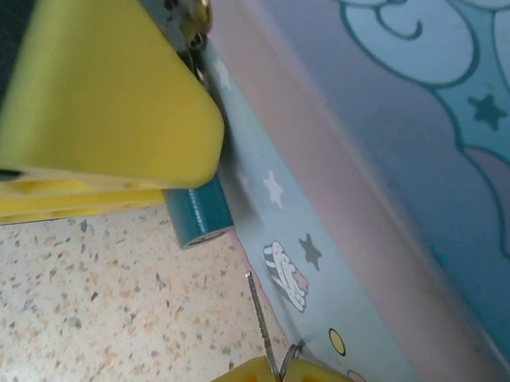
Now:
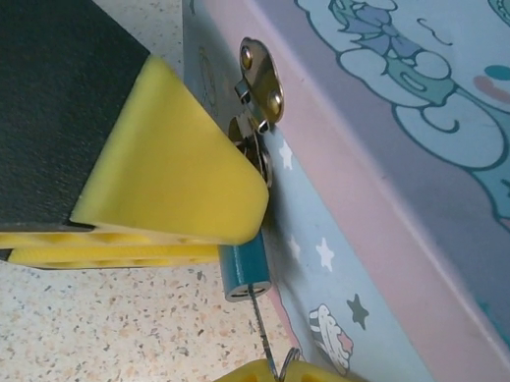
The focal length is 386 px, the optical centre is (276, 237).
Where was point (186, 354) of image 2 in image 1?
[78, 325]
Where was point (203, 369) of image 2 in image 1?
[104, 341]
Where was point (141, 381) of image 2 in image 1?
[20, 369]
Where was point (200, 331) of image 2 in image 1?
[94, 295]
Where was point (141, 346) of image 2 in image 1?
[12, 325]
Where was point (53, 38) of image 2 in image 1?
out of view
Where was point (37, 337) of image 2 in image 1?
out of view
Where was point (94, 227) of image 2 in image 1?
moved
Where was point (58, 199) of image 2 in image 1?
moved
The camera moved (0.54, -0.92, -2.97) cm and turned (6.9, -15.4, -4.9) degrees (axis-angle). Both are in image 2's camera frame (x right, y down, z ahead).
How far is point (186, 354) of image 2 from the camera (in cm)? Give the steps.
In image 1: (78, 325)
Lens distortion: small
With the camera's turn undone = (78, 325) rotated by (-6.9, 15.4, 4.9) degrees = (184, 353)
Disparity in x = 184 - 186 = -2 px, too small to triangulate
Depth: about 18.5 cm
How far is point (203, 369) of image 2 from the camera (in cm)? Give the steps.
In image 1: (104, 341)
Lens distortion: small
With the camera's turn undone = (104, 341) rotated by (-6.9, 15.4, 4.9) degrees = (204, 372)
Disparity in y = 372 - 369 = 3 px, too small to triangulate
Depth: about 18.0 cm
